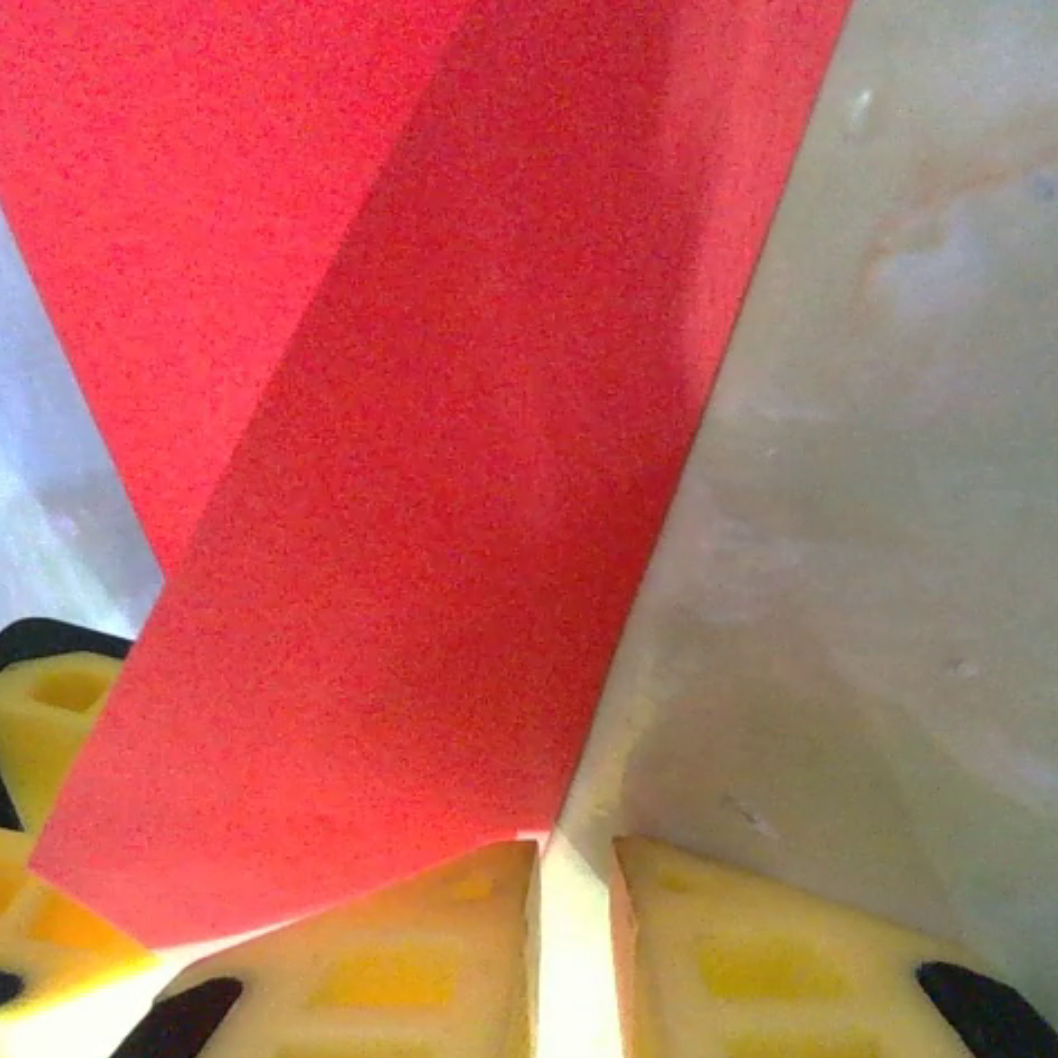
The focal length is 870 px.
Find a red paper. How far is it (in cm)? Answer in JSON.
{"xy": [359, 692], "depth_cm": 8.7}
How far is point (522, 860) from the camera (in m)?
0.084
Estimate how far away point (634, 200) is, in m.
0.060
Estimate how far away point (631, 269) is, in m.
0.063
